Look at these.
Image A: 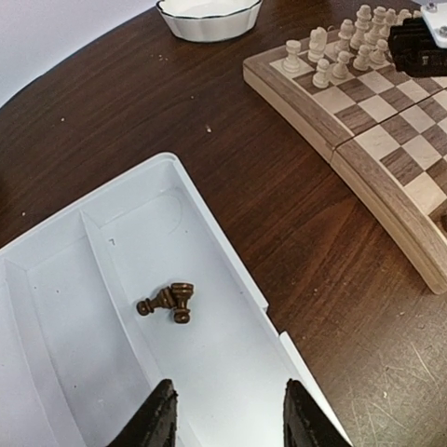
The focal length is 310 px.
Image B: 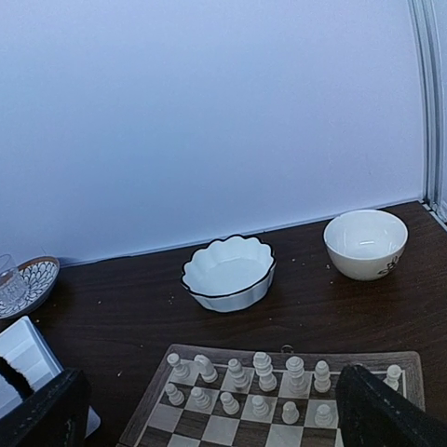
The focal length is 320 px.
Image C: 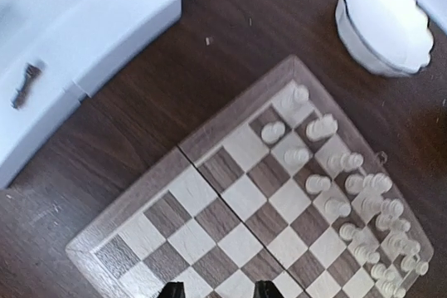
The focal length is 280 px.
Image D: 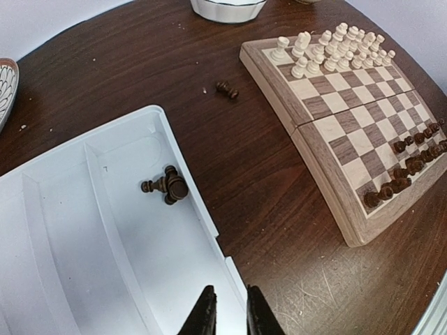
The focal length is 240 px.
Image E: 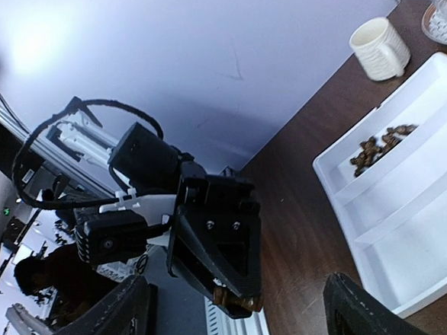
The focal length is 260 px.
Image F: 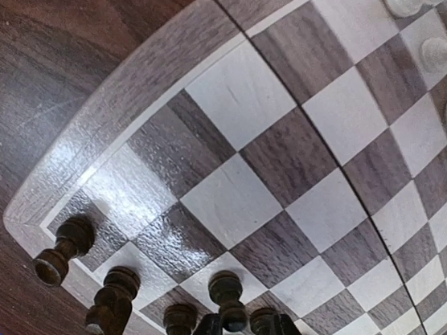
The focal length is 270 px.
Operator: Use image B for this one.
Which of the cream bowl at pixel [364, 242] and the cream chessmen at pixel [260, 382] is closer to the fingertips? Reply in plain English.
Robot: Pretty sure it's the cream chessmen.
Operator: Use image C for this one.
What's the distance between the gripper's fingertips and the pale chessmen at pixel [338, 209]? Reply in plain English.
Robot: Close to 7.2 inches.
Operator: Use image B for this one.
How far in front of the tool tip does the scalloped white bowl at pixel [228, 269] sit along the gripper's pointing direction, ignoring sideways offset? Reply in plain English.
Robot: Roughly 14.3 inches ahead of the tips.
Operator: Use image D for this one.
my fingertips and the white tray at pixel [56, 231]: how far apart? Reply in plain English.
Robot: That's about 7.9 inches.
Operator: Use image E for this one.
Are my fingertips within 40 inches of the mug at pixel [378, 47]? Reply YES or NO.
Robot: YES.
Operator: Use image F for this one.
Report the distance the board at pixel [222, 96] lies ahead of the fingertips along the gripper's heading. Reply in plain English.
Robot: Around 1.4 inches to go.
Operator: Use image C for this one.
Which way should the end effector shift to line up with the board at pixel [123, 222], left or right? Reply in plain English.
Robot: Left, no doubt.
